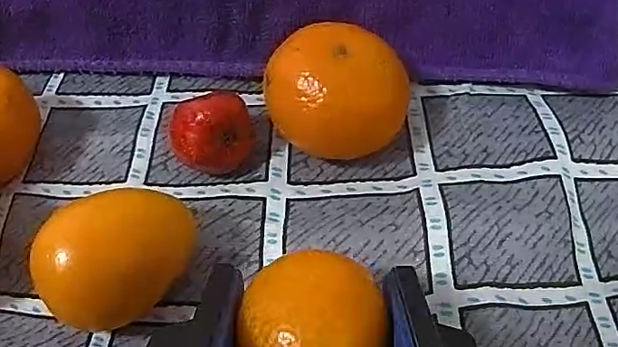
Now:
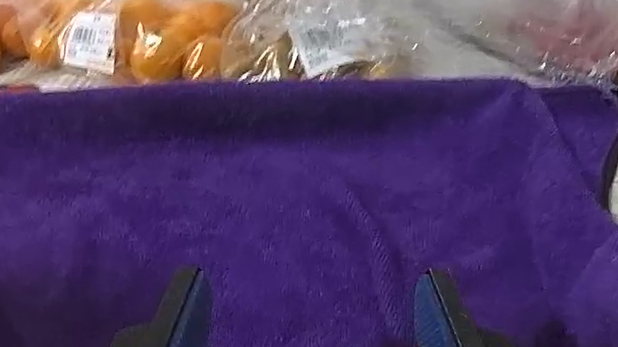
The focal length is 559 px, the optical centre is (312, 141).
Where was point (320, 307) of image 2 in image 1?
out of view
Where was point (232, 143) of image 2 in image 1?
out of view
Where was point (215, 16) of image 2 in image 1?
out of view
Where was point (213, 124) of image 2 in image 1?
out of view
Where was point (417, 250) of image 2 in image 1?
out of view
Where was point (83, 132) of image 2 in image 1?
out of view
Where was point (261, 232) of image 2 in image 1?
out of view
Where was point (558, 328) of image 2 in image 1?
out of view
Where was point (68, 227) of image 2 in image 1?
out of view
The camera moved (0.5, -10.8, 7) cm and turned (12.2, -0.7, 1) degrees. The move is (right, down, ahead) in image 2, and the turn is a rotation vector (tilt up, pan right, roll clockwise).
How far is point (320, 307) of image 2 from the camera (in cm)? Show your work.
Match in image 1: out of view, so can't triangulate
Depth by eye ≈ 19.7 cm
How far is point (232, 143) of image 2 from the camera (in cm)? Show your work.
Match in image 1: out of view, so can't triangulate
Depth by eye ≈ 27.1 cm
